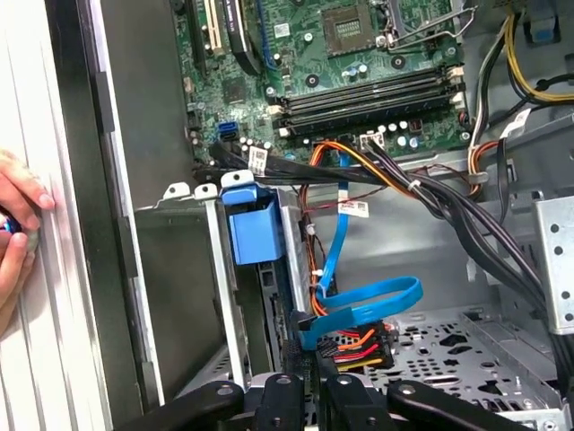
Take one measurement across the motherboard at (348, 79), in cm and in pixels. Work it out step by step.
Real size ≈ 24.4 cm
Endpoints: (183, 82), (462, 77)
Size in pixels = sqrt((462 - 183)^2 + (82 - 77)^2) = 279 px
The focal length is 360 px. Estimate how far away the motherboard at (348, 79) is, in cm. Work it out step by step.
Depth = focal length * real size / size in pixels = 360 * 24.4 / 279 = 31.5 cm
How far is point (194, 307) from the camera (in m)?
0.284
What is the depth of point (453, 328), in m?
0.299
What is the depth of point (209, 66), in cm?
33.2
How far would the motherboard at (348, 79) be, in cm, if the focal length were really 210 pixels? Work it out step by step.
Depth = focal length * real size / size in pixels = 210 * 24.4 / 279 = 18.4 cm
